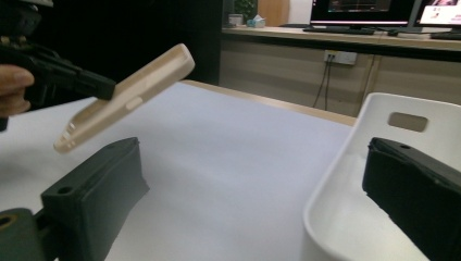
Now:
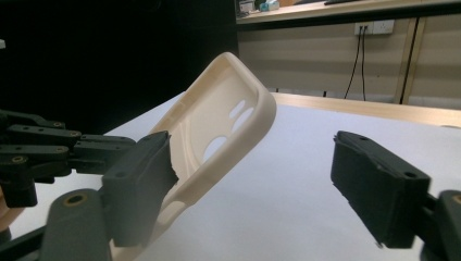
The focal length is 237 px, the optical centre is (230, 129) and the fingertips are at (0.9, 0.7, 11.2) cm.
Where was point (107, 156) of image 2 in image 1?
[98, 84]
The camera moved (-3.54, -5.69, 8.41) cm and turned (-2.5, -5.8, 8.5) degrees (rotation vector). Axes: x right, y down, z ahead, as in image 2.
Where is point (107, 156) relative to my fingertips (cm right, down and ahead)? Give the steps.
In image 1: (98, 84)
Lens distortion: small
Without the rotation = (98, 84) rotated by (2.5, 5.8, -8.5) degrees = (121, 93)
Parallax in y = 93 − 156 = -63 px
Pixels from centre = 93 − 129 = -36 px
Depth = (focal length × move down − pixels from centre × move ahead) / parallax = (237 × (-5.69) − (-36) × 8.41) / (-63) = (-1348.53 − (-302.76)) / (-63) = -1045.77 / (-63) = 16.6 cm
Right of the camera = (x − centre x) × depth / focal length = (107 − 230) × 16.6 / 237 = -8.6 cm
Down from the camera = (y − centre y) × depth / focal length = (156 − 129) × 16.6 / 237 = 1.9 cm
From the fingertips = (right, down, depth) − fingertips = (-8.6, 1.9, 16.6) − (0.9, 0.7, 11.2) = (-9.5, 1.2, 5.4) cm
Between the fingers? no
